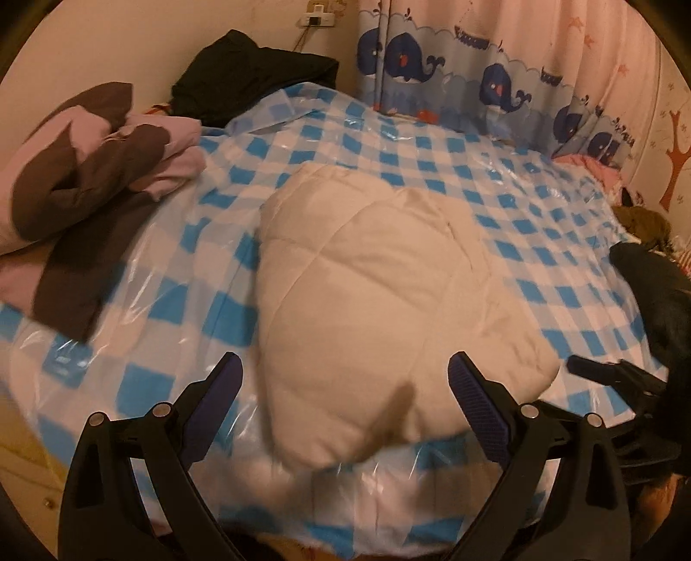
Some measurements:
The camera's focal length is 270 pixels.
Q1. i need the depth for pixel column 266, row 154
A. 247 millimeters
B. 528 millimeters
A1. B

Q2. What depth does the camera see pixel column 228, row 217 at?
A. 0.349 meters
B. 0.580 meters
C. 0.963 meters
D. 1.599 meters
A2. A

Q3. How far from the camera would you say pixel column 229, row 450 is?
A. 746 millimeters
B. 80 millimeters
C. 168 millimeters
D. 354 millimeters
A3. C

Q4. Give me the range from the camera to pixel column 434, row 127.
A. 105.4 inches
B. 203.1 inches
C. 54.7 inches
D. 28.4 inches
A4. D

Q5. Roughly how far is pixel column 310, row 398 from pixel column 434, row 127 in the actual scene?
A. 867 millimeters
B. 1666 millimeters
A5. A

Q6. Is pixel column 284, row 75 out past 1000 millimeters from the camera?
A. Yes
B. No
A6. B

